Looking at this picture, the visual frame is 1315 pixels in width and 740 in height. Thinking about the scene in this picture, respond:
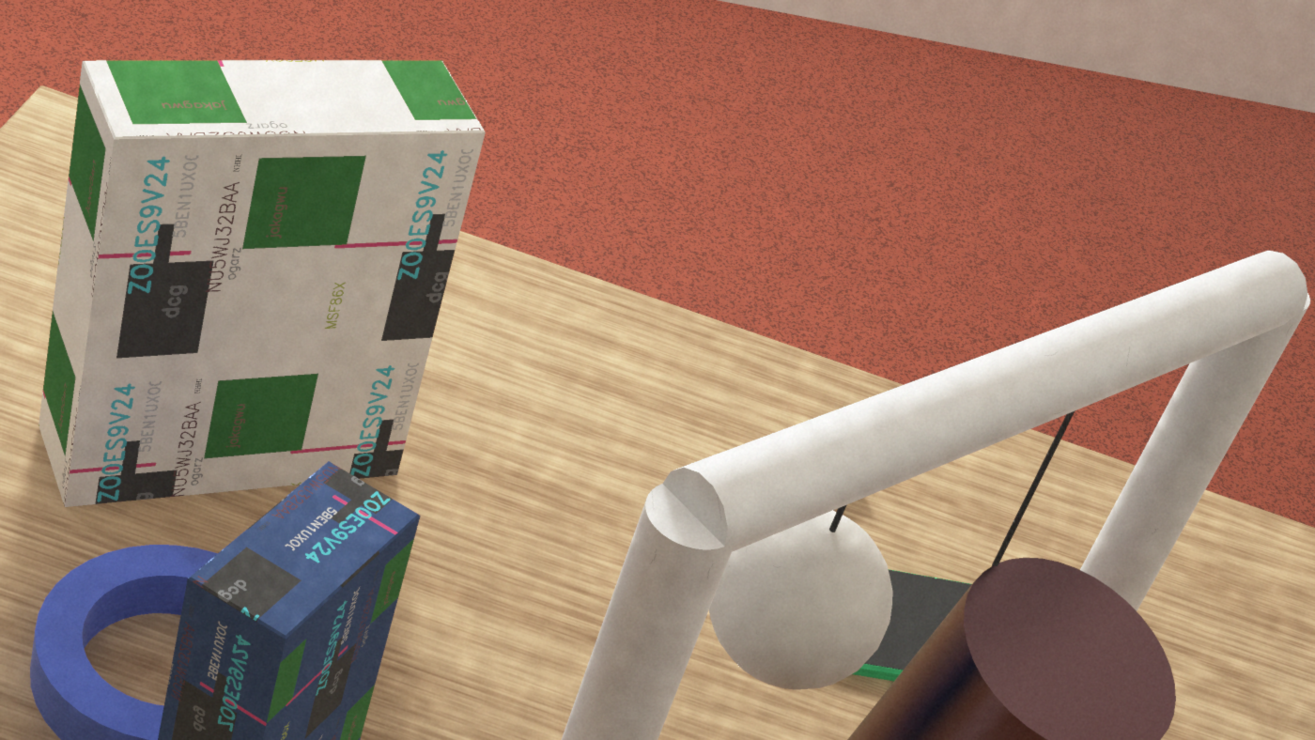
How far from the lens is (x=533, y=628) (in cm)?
102.5

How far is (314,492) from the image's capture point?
79.5 cm

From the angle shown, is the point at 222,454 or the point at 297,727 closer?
the point at 297,727

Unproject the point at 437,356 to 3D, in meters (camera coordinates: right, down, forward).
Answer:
(-0.118, -0.007, 1.164)

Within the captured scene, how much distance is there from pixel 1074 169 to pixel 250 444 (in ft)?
7.840

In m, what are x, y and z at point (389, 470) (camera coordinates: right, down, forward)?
(-0.133, 0.050, 1.077)

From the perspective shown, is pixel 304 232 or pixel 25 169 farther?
pixel 25 169

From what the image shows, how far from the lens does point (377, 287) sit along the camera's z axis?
993 mm

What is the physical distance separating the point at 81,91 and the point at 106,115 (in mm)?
39

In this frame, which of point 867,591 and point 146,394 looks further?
point 146,394

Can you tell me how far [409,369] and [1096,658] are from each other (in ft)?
1.337

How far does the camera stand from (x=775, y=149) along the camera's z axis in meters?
3.063

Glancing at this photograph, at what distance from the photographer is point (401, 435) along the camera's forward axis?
106.4cm

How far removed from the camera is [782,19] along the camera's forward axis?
3374mm

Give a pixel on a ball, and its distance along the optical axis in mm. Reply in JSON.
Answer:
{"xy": [804, 604], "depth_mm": 641}

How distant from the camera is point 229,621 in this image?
2.447ft

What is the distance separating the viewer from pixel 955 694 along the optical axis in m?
0.734

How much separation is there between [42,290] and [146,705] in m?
0.305
